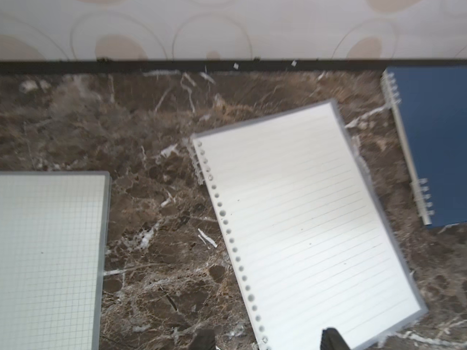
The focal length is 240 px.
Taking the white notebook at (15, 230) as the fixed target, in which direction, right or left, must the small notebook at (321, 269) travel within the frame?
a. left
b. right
a

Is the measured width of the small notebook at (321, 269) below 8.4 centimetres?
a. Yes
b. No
b

